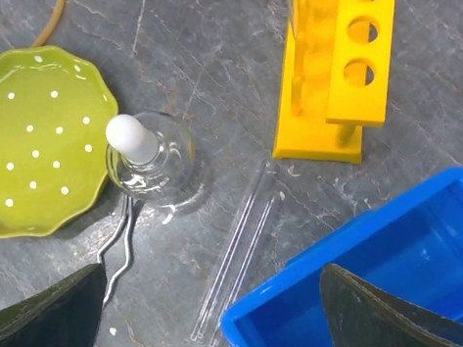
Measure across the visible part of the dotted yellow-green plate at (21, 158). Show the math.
Real size ~ 19.1 cm
Edges: (8, 236), (40, 48)
Size in the image = sqrt((40 - 8)**2 + (236 - 48)**2) = 191 px
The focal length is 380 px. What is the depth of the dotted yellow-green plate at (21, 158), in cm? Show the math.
Distance from the camera = focal length * real size / size in the image = 380 * 19.1 / 191 = 38.0 cm
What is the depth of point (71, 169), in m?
0.38
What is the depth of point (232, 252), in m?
0.35
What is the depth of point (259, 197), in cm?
35.6
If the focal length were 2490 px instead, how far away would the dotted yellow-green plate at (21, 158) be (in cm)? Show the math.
Distance from the camera = focal length * real size / size in the image = 2490 * 19.1 / 191 = 249.0 cm
